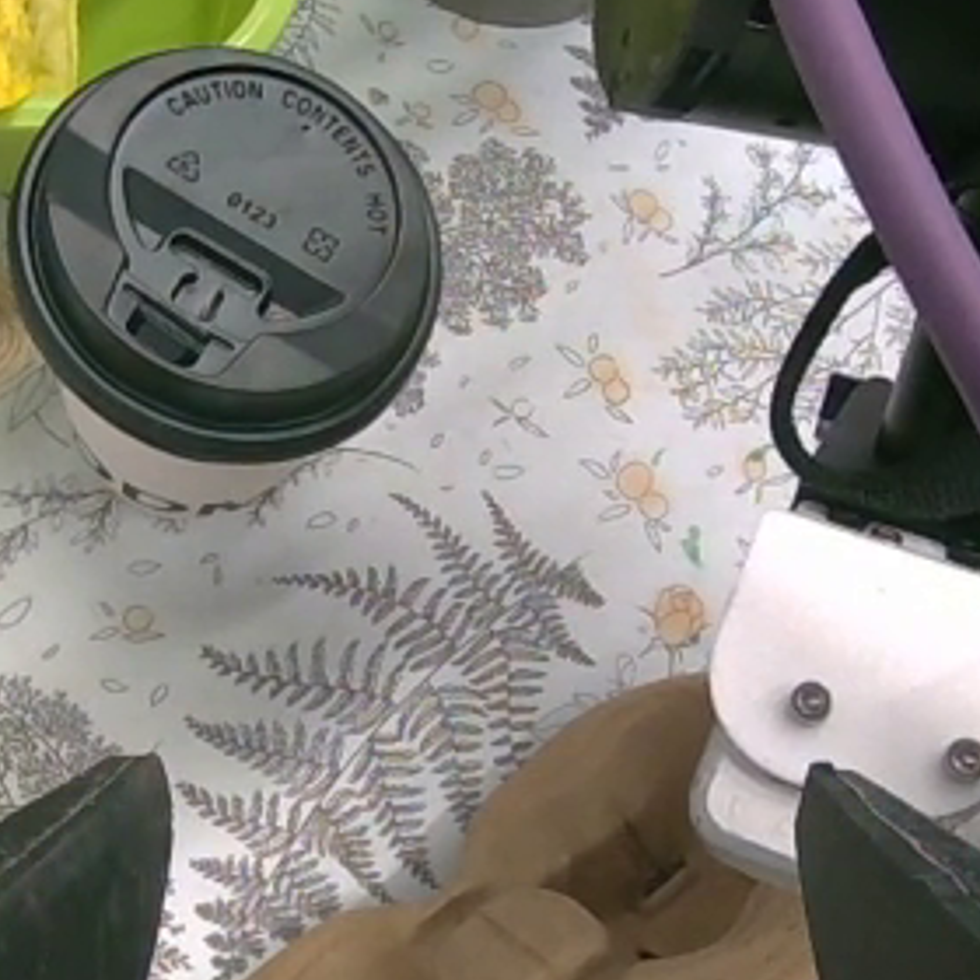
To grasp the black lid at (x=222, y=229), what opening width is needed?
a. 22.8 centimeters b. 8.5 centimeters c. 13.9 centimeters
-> b
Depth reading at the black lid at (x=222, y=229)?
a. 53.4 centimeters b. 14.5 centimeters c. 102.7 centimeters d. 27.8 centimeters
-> d
